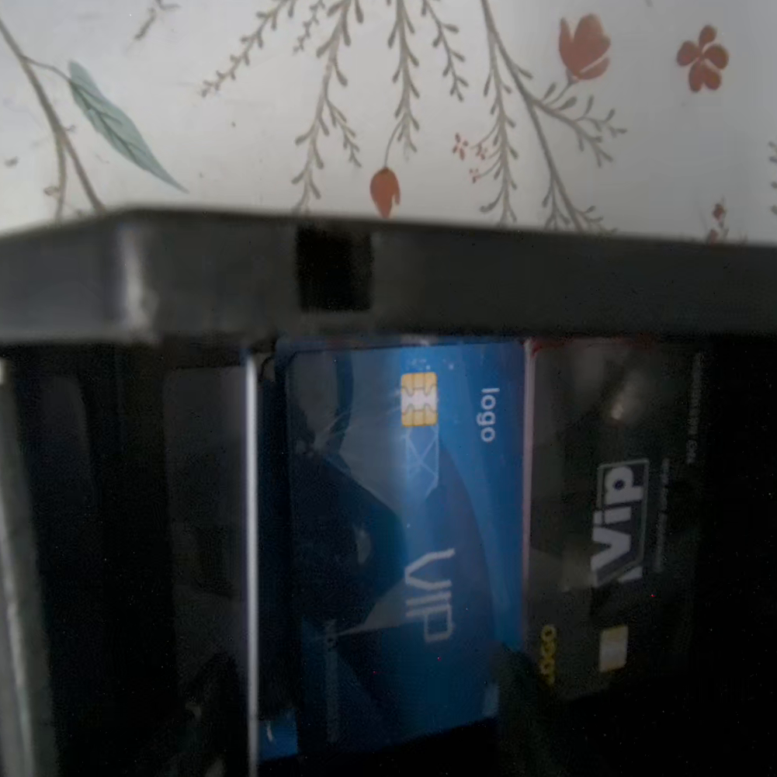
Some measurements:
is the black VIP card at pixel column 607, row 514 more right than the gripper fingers Yes.
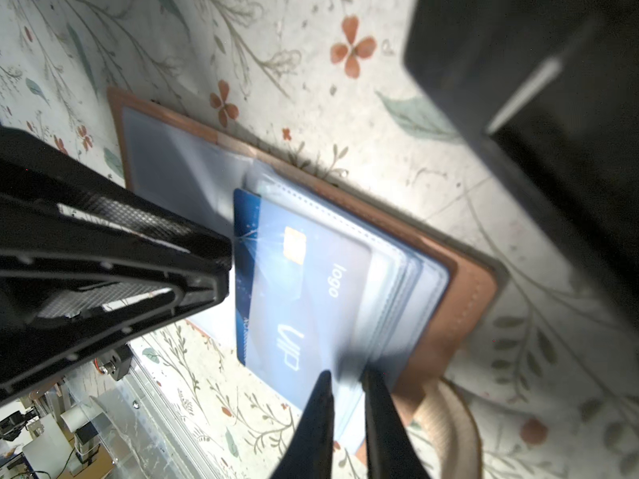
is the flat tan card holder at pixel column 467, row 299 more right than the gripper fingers Yes.
